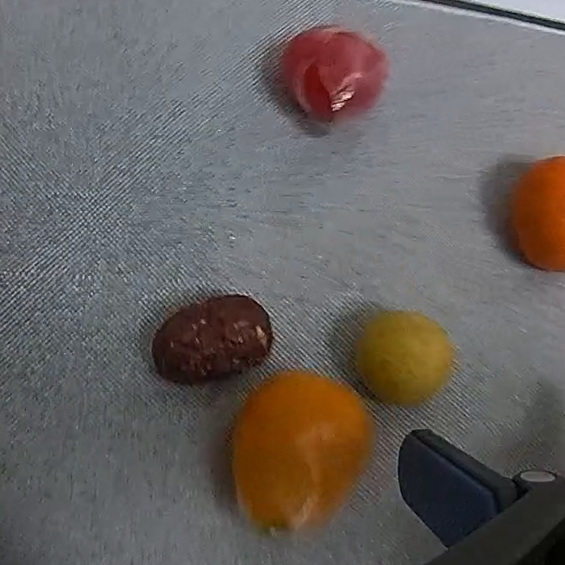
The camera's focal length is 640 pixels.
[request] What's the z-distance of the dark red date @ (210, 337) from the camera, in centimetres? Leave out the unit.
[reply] 16.4
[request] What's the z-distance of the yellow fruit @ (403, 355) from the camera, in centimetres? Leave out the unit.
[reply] 16.3
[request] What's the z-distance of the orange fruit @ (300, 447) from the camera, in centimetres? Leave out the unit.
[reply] 14.4
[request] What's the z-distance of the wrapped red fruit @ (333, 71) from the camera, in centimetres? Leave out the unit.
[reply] 17.8
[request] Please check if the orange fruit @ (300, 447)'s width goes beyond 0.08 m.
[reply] nope
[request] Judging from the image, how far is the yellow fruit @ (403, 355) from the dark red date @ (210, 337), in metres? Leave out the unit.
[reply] 0.051
